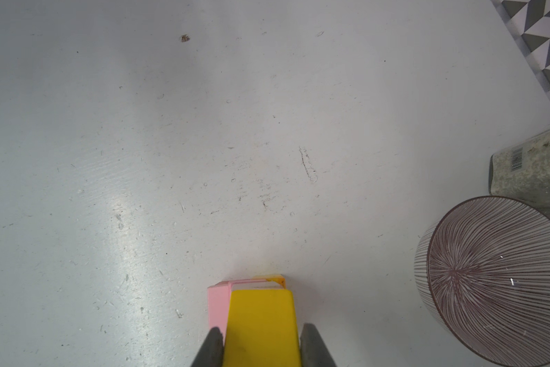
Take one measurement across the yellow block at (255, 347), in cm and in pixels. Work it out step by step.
Actual span ≈ 2.9 cm
Opposite edges: (224, 348), (298, 347)
Span in the image = sqrt((298 - 224)^2 + (348 - 347)^2) = 74 px
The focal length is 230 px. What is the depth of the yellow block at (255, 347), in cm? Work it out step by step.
Depth = focal length * actual span / span in the image = 230 * 2.9 / 74 = 9.0 cm
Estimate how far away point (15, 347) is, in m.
0.216
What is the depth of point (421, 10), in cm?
29.1
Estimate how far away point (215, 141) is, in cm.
25.7
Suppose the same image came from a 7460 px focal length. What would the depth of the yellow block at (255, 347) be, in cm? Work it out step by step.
Depth = focal length * actual span / span in the image = 7460 * 2.9 / 74 = 292.4 cm
